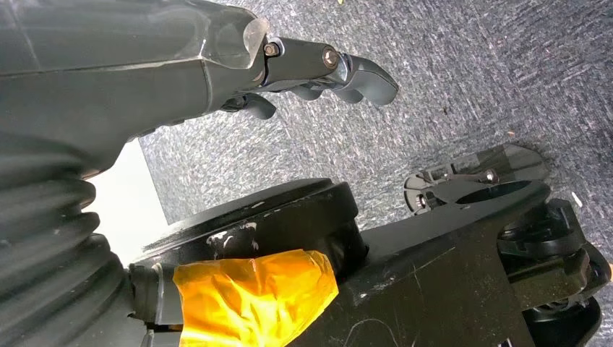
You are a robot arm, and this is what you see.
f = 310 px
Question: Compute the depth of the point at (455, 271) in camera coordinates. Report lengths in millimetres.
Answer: 182 mm

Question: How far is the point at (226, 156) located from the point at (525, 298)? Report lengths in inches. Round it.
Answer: 65 in

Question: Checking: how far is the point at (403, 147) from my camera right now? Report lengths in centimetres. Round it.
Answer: 115 cm

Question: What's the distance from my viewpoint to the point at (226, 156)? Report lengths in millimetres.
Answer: 1743 mm

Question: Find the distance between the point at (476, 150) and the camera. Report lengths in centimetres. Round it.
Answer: 101 cm

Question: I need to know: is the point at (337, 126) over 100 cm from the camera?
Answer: yes

